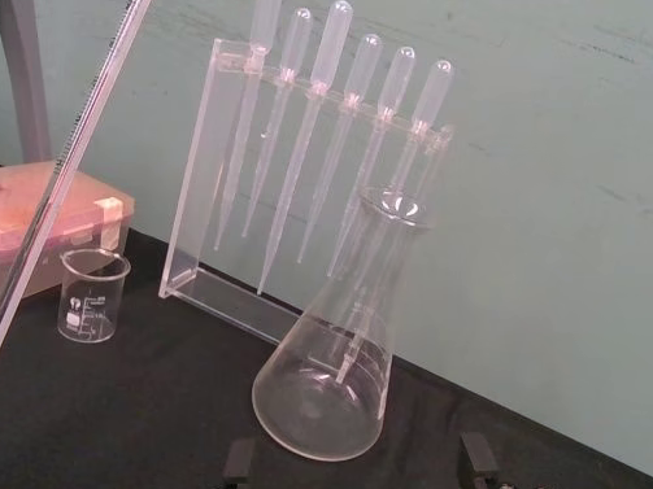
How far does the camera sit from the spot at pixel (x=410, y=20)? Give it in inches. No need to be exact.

It's about 23 in away.

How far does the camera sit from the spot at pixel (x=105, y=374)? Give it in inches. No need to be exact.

It's about 12 in away.

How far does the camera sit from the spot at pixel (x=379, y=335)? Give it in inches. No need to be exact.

It's about 11 in away.

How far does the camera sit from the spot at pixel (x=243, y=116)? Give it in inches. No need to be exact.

It's about 14 in away.

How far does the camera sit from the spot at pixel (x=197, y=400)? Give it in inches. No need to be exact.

It's about 12 in away.

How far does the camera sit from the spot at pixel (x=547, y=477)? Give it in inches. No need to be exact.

It's about 14 in away.

